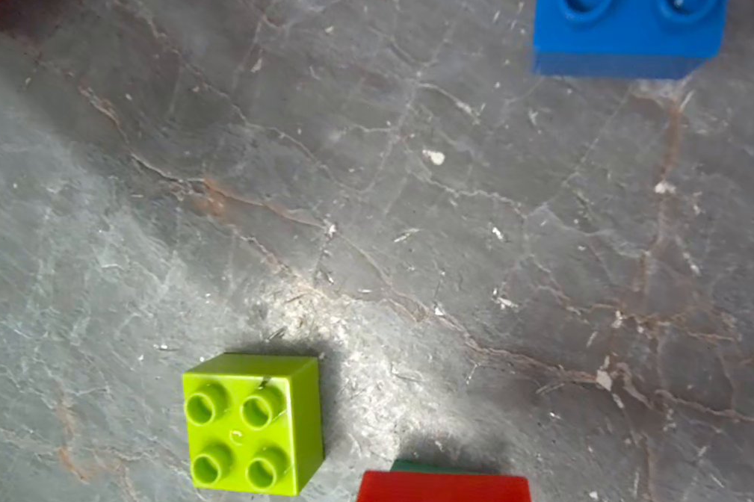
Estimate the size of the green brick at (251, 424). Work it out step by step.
Actual span: about 3.6 cm
Opposite edges: (187, 428), (320, 421)
Span in the image = sqrt((320 - 187)^2 + (428 - 421)^2) = 133 px
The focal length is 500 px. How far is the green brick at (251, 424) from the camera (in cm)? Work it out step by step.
Distance = focal length * actual span / span in the image = 500 * 3.6 / 133 = 13.5 cm
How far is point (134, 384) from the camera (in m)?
0.16
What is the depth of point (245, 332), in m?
0.15
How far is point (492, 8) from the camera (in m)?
0.12
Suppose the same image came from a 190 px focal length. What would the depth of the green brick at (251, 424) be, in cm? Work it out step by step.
Distance = focal length * actual span / span in the image = 190 * 3.6 / 133 = 5.1 cm
